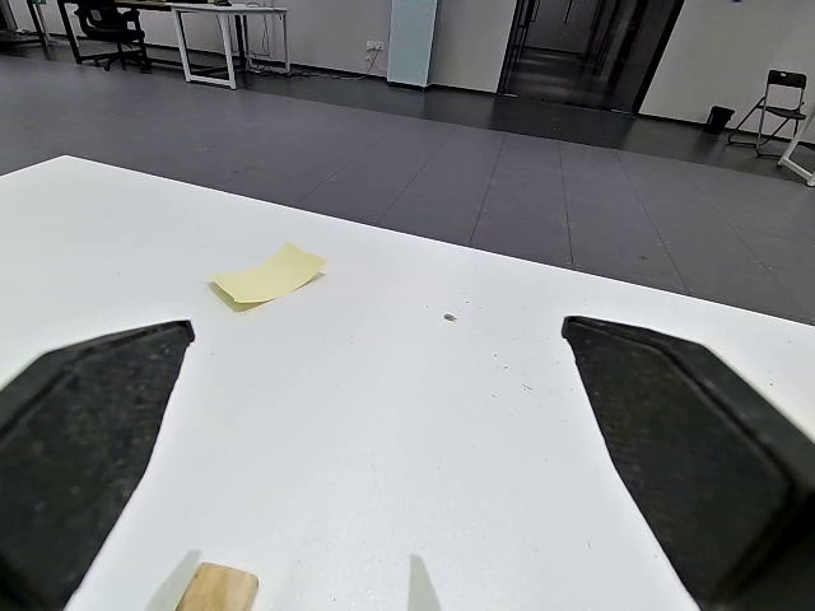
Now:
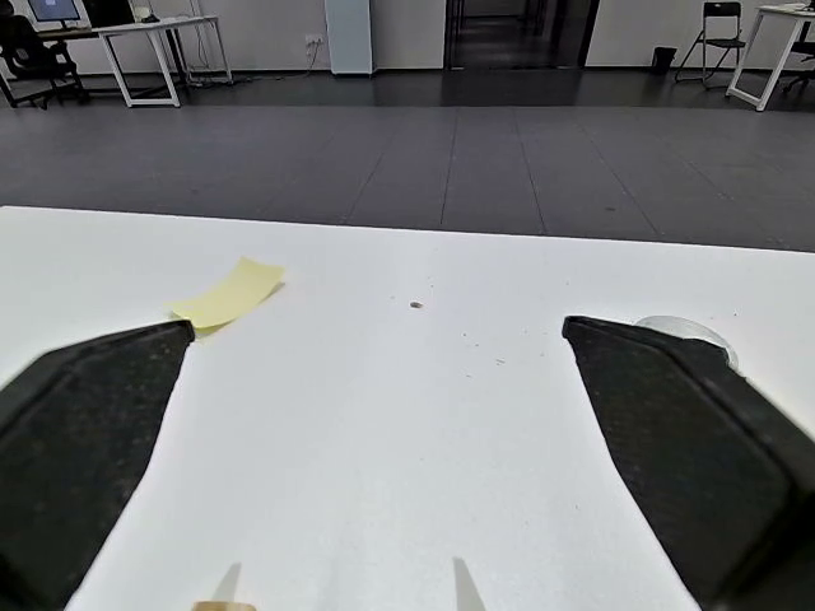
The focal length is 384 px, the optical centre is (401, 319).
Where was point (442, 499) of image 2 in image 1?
[454, 513]
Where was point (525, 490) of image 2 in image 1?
[538, 519]
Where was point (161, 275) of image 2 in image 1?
[205, 247]
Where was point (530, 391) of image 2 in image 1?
[553, 422]
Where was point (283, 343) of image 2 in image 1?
[315, 331]
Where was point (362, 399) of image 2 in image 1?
[385, 399]
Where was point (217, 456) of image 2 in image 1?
[239, 429]
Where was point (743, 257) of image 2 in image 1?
[782, 327]
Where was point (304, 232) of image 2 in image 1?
[348, 228]
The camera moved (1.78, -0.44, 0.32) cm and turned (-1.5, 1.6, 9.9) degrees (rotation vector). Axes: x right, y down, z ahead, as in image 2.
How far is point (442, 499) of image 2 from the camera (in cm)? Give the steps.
In image 1: (454, 513)
Lens distortion: small
Without the rotation = (454, 513) rotated by (1.5, -1.6, -9.9) degrees = (474, 489)
Disparity in x = 474 - 442 = 32 px
Pixels from centre = 474 - 401 = 73 px
Depth = (focal length × move right - pixels from centre × move ahead) / disparity = (384 × 1.78 - 73 × 0.32) / 32 = (683.52 - 23.36) / 32 = 660.16 / 32 = 20.6 cm
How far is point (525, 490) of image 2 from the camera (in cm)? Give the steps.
In image 1: (538, 519)
Lens distortion: small
Without the rotation = (538, 519) rotated by (1.5, -1.6, -9.9) degrees = (555, 480)
Disparity in x = 555 - 525 = 30 px
Pixels from centre = 555 - 401 = 154 px
Depth = (focal length × move right - pixels from centre × move ahead) / disparity = (384 × 1.78 - 154 × 0.32) / 30 = (683.52 - 49.28) / 30 = 634.24 / 30 = 21.1 cm
